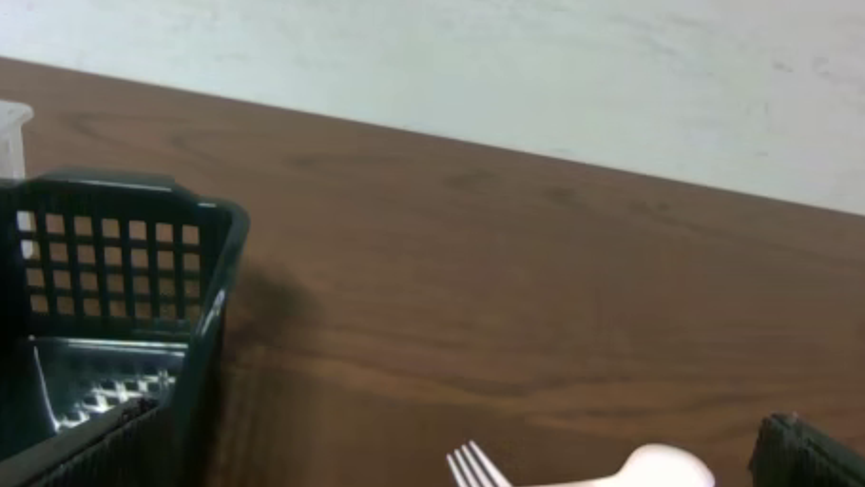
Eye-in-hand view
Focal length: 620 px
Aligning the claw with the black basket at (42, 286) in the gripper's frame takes 21 centimetres left and 8 centimetres down.
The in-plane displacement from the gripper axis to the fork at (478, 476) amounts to 1 centimetre right and 15 centimetres down.
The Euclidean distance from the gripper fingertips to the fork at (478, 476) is 21 centimetres.
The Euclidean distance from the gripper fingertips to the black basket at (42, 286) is 30 centimetres.
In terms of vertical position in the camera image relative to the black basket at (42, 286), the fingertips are further down.
